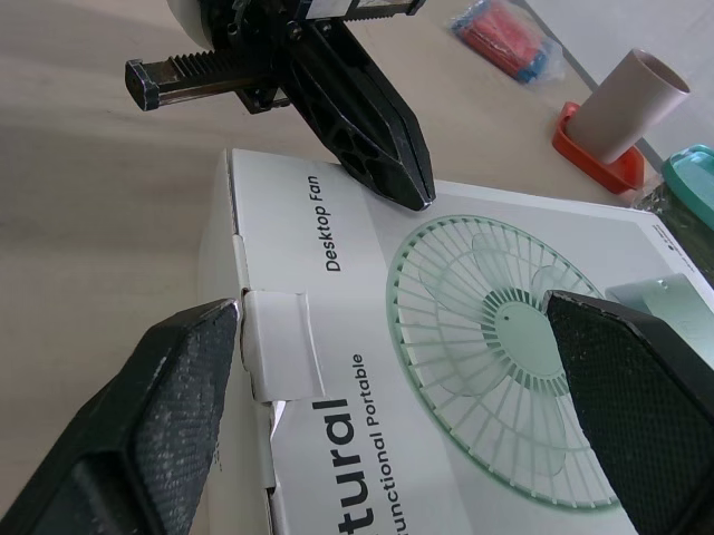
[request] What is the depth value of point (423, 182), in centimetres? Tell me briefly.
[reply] Measured from the camera, point (423, 182) is 16.5 cm away.
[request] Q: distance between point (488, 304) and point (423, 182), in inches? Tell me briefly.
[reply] A string stretched from point (488, 304) to point (423, 182) would measure 2.0 in.
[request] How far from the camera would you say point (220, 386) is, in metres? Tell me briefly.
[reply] The distance between the lens and point (220, 386) is 0.092 m.
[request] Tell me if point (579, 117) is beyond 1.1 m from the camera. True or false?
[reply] false
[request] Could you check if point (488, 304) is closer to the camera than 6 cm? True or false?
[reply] false
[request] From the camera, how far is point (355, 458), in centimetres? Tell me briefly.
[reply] Relative to the camera, point (355, 458) sits at a depth of 10.4 cm.
